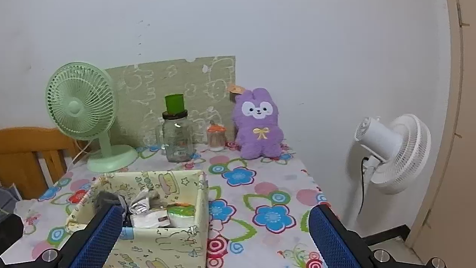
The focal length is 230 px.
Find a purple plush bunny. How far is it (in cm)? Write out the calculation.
Location: (259, 136)
Endpoints: (237, 126), (277, 121)
Apparent span = √((277 − 237)² + (126 − 121)²) = 40 px
Actual span ≈ 11.7 cm
Depth = focal length × actual span ÷ apparent span = 230 × 11.7 ÷ 40 = 67.3 cm
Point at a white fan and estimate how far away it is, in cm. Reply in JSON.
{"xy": [400, 148], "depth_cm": 56.9}
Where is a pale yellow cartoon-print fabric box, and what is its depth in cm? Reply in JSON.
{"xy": [160, 250], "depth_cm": 27.1}
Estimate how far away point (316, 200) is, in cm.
43.6
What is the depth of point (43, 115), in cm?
73.5
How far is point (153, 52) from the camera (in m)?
0.679
